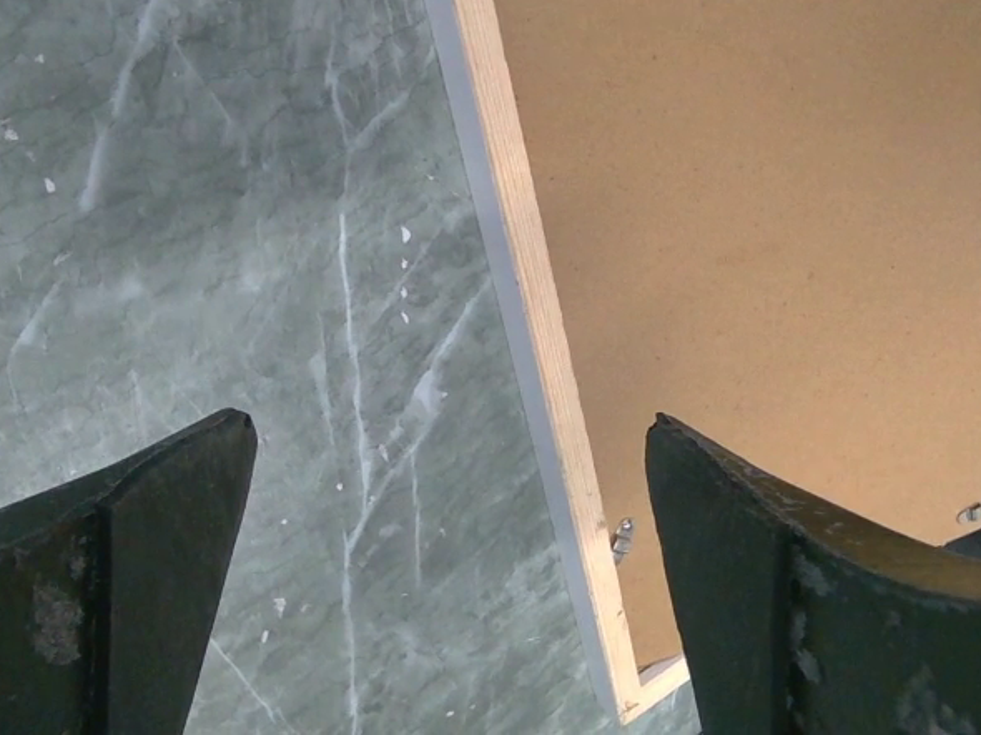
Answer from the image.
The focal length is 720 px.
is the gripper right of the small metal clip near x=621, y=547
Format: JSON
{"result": false}
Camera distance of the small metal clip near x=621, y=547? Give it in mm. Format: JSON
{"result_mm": 314}
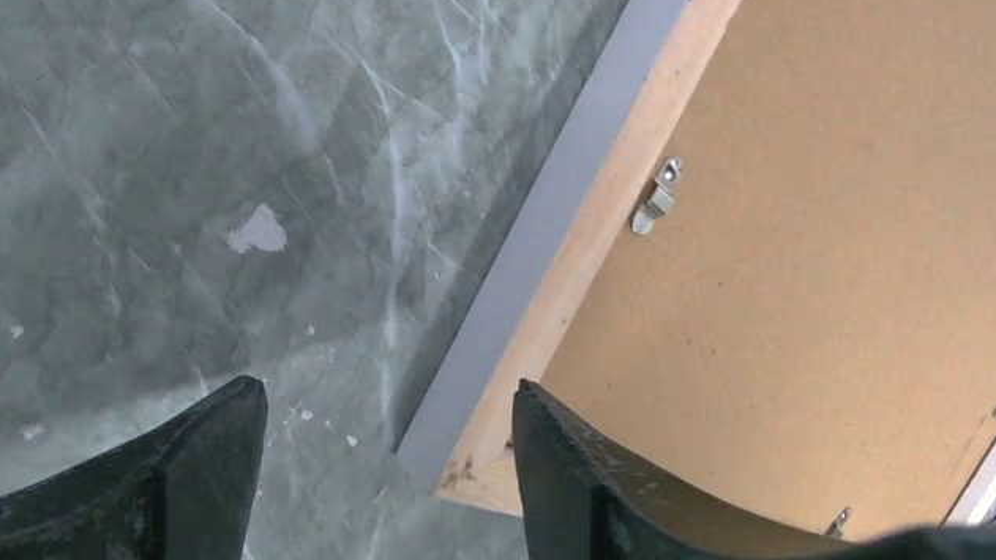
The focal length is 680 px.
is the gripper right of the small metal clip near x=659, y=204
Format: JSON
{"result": false}
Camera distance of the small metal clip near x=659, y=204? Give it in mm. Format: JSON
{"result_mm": 181}
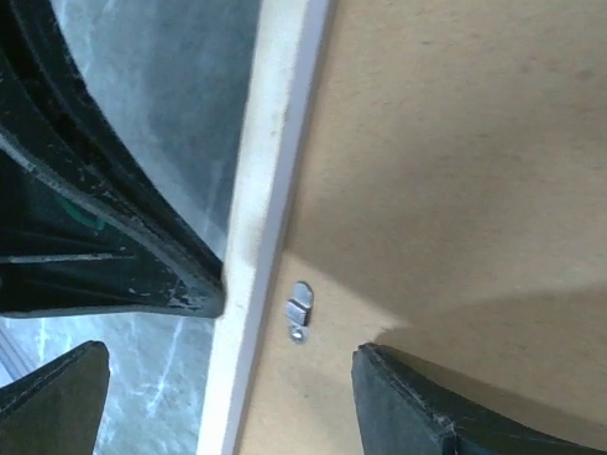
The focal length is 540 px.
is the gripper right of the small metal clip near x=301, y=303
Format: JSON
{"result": false}
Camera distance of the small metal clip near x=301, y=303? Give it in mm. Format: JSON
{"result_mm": 169}
